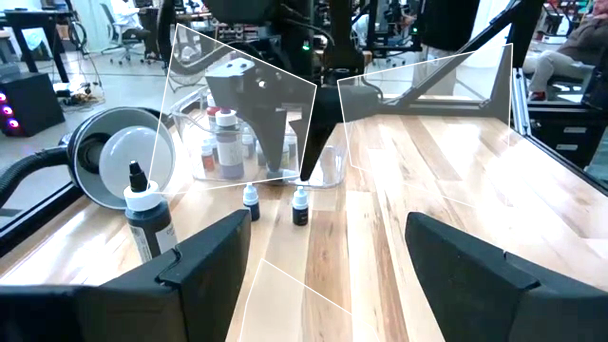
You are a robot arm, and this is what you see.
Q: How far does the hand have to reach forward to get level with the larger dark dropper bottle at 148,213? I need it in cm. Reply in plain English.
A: Along the tool axis, the larger dark dropper bottle at 148,213 sits beyond the tool tip by 13.3 centimeters.
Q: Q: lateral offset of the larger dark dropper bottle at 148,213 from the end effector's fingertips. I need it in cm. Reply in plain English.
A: The side-to-side move that centers the gripper on the larger dark dropper bottle at 148,213 is 14.4 centimeters to the left.
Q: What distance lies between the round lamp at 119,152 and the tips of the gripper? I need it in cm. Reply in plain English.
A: The gap between the jaw tips and the round lamp at 119,152 is about 34.4 centimeters.
